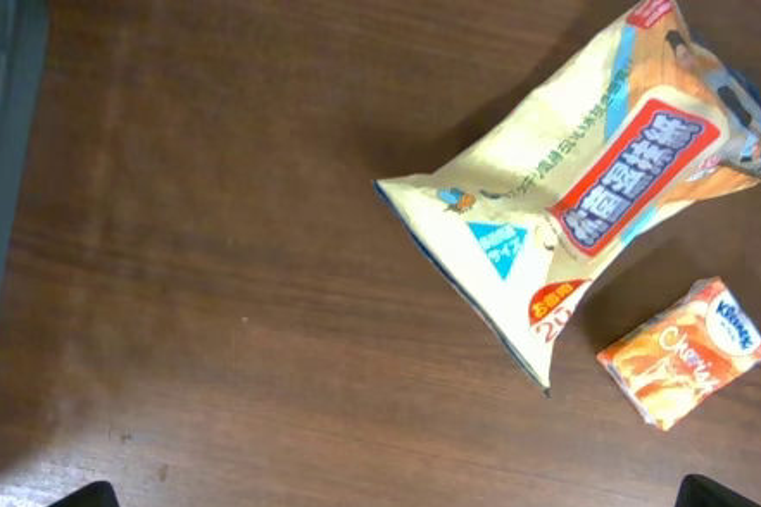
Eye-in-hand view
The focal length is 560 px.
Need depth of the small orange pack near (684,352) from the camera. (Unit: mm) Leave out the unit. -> 298
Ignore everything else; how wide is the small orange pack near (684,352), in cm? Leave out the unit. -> 4.9
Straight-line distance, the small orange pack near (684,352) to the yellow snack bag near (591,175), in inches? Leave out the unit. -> 4.2
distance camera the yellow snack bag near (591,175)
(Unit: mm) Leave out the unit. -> 289
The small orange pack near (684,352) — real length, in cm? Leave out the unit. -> 7.5
